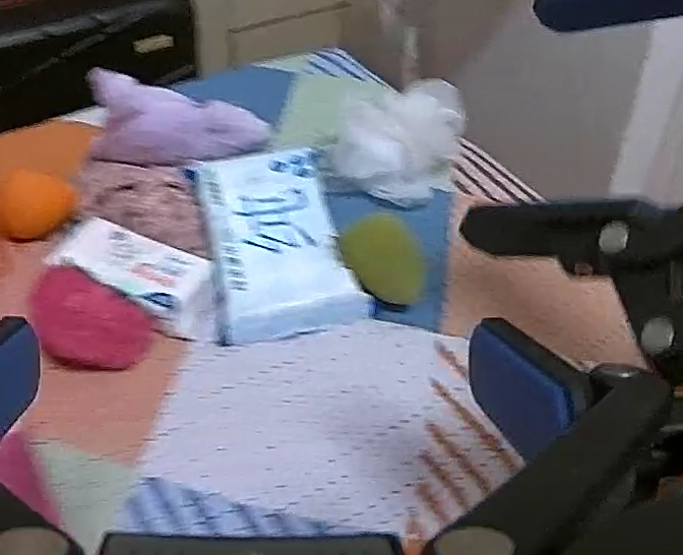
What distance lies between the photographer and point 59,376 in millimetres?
353

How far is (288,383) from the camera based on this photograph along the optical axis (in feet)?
1.199

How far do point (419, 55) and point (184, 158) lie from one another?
1055 mm

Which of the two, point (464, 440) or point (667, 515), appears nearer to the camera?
point (667, 515)

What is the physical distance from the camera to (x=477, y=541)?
6.6cm

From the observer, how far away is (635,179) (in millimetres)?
1082

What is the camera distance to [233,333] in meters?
0.375

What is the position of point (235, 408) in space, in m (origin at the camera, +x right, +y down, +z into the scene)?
(-0.048, 0.062, 0.351)

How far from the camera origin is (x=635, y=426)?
0.087m

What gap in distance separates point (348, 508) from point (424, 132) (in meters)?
0.237

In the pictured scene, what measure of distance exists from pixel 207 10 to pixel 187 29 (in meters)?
0.288

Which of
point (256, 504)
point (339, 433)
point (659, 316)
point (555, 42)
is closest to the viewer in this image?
point (659, 316)

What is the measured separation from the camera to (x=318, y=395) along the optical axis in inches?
14.20

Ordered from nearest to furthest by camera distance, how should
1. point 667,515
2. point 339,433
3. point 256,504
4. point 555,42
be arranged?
point 667,515
point 256,504
point 339,433
point 555,42

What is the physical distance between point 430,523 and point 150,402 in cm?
14.1

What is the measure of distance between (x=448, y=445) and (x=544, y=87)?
2.987 feet

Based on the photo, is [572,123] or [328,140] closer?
[328,140]

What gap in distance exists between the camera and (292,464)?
33.3 centimetres

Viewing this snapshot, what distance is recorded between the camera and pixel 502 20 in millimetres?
1164

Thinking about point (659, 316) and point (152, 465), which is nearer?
point (659, 316)

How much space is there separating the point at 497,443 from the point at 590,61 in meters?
0.822

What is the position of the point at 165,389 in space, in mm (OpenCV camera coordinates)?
(-83, 55, 356)

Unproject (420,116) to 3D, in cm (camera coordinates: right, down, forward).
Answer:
(4.9, -9.7, 45.2)
